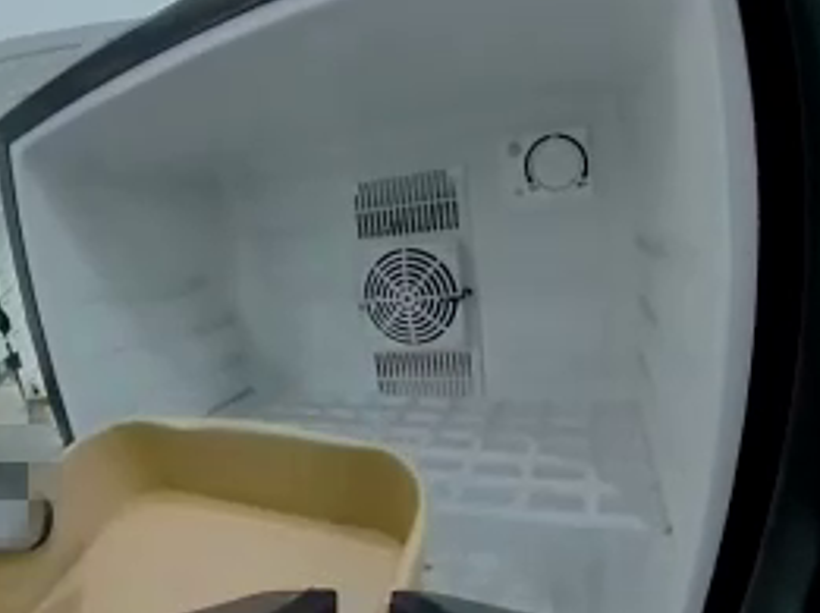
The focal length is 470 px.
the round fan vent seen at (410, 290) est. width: 3.1 inches
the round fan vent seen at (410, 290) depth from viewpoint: 14.8 inches
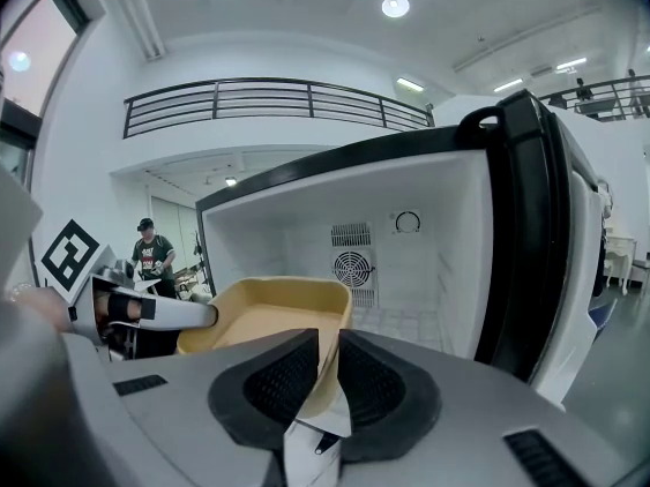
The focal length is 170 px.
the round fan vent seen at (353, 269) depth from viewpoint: 14.4 inches
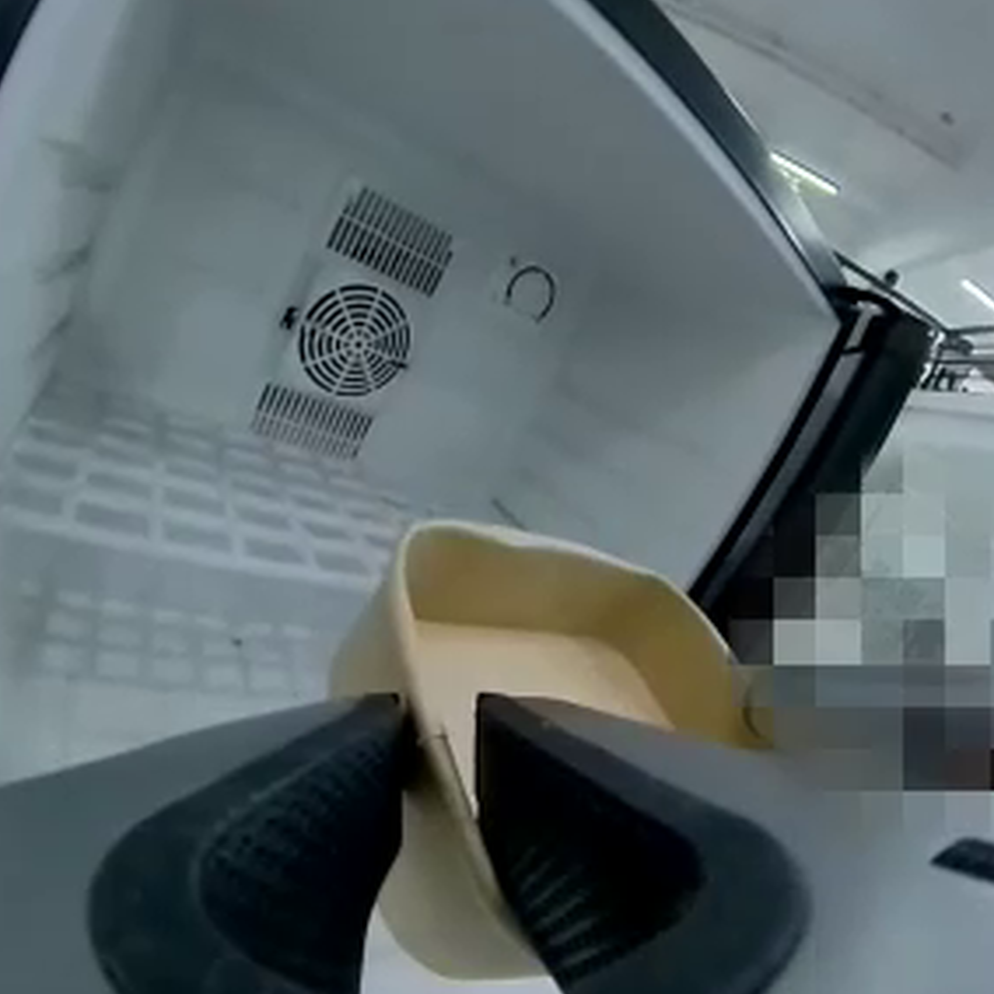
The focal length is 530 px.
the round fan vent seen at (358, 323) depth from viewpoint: 13.8 inches
